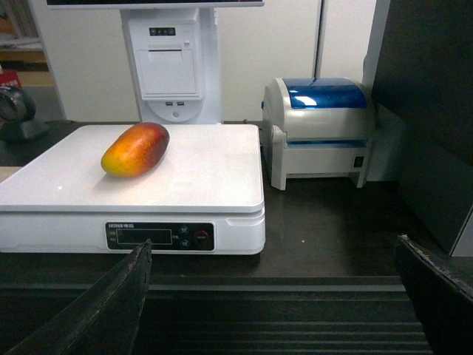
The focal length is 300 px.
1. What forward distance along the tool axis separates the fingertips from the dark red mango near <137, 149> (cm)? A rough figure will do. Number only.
27
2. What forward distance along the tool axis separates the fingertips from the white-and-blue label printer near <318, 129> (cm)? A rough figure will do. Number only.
39
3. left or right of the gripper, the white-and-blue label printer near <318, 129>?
right
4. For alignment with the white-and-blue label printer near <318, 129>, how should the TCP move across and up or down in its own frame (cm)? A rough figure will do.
right by 11, then down by 10
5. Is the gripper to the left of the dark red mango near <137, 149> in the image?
nope
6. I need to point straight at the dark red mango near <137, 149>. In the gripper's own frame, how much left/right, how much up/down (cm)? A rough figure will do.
left by 15, then down by 8
